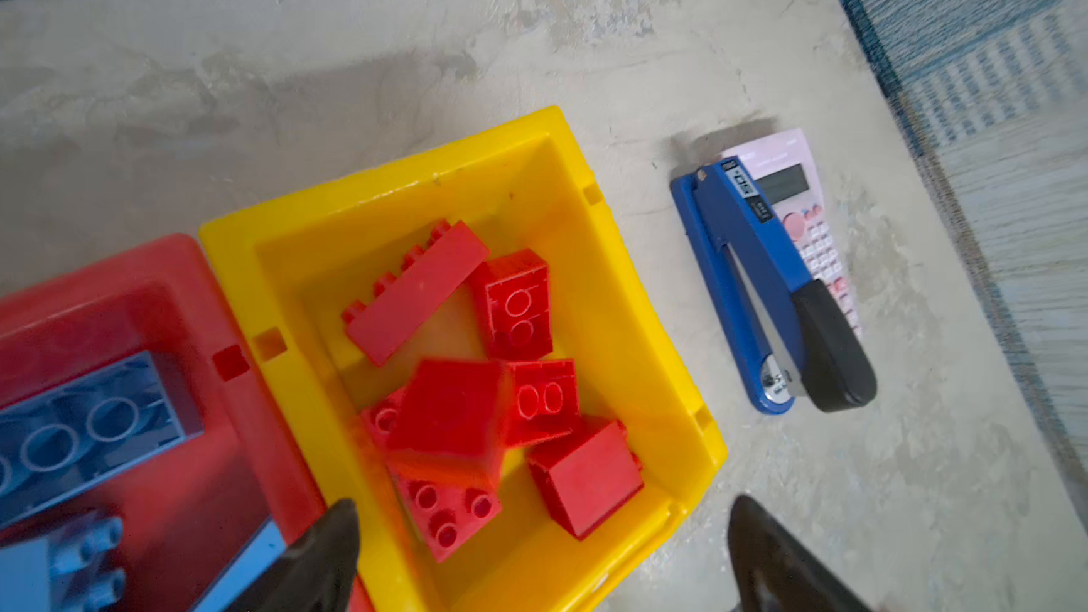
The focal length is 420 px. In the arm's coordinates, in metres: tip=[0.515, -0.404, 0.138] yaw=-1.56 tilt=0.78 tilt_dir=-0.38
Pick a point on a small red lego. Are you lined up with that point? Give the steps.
Small red lego: at (585, 468)
Where the gripper would land if lowered vertically: (482, 471)
Gap right in the image: about 0.050 m
Gap up in the image: about -0.007 m
Image right, in the arm's axes = (cos(yaw), sin(yaw)) = (cos(-1.56), sin(-1.56)) = (0.011, -1.000)
Image up, in the arm's axes = (-sin(yaw), cos(yaw)) = (1.000, 0.011)
Move = gap right * image right + gap up * image up = 0.050 * (0.011, -1.000) + (-0.007) * (1.000, 0.011) = (-0.006, -0.050) m
Target = tip + move = (0.515, -0.404) + (-0.006, -0.050) = (0.509, -0.454) m
Distance to move = sqrt((-0.006)^2 + (-0.050)^2) = 0.050 m
Lined up (within 0.02 m)? 0.050 >= 0.02, so no
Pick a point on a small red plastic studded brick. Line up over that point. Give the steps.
Small red plastic studded brick: at (451, 513)
Where the gripper would land if lowered vertically: (482, 471)
Gap right in the image: about -0.004 m
Gap up in the image: about -0.020 m
Image right, in the arm's axes = (cos(yaw), sin(yaw)) = (cos(-1.56), sin(-1.56)) = (0.011, -1.000)
Image up, in the arm's axes = (-sin(yaw), cos(yaw)) = (1.000, 0.011)
Move = gap right * image right + gap up * image up = -0.004 * (0.011, -1.000) + (-0.020) * (1.000, 0.011) = (-0.020, 0.004) m
Target = tip + move = (0.515, -0.404) + (-0.020, 0.004) = (0.495, -0.400) m
Distance to move = sqrt((-0.020)^2 + 0.004^2) = 0.02040 m
Already lined up (within 0.02 m)? 0.02040 >= 0.02, so no
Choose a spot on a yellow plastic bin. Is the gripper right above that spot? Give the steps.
Yellow plastic bin: at (300, 253)
Where the gripper would land if lowered vertically: (482, 471)
Gap right in the image: about -0.061 m
Gap up in the image: about 0.065 m
Image right, in the arm's axes = (cos(yaw), sin(yaw)) = (cos(-1.56), sin(-1.56)) = (0.011, -1.000)
Image up, in the arm's axes = (-sin(yaw), cos(yaw)) = (1.000, 0.011)
Move = gap right * image right + gap up * image up = -0.061 * (0.011, -1.000) + 0.065 * (1.000, 0.011) = (0.064, 0.062) m
Target = tip + move = (0.515, -0.404) + (0.064, 0.062) = (0.579, -0.342) m
Distance to move = sqrt(0.064^2 + 0.062^2) = 0.089 m
Lined up (within 0.02 m)? 0.089 >= 0.02, so no
